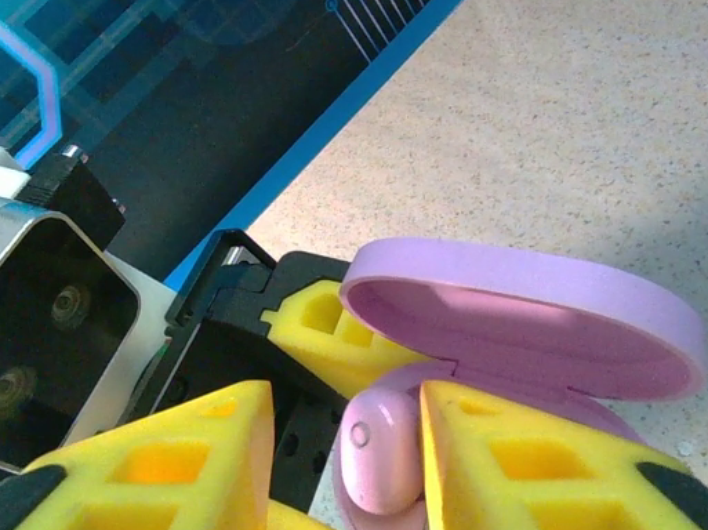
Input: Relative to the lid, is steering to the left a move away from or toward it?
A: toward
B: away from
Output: B
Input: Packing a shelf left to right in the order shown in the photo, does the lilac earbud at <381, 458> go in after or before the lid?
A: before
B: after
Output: A
